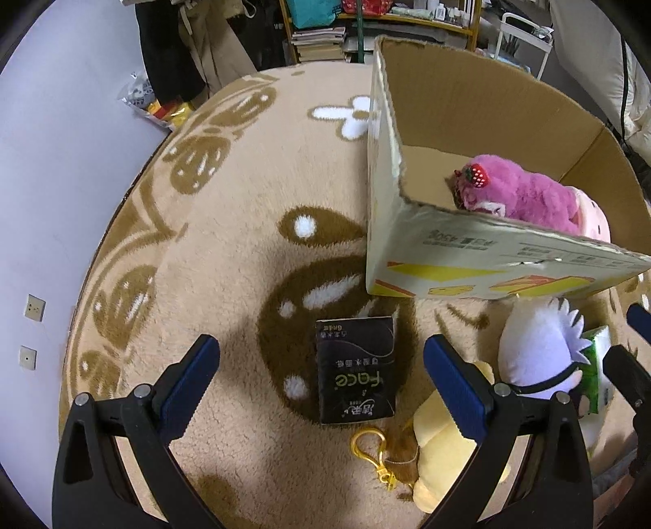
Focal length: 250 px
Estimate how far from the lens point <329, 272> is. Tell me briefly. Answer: I'd say 17.5 cm.
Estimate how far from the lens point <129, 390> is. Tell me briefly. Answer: I'd say 15.4 cm.
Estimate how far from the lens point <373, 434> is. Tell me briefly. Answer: I'd say 13.8 cm.
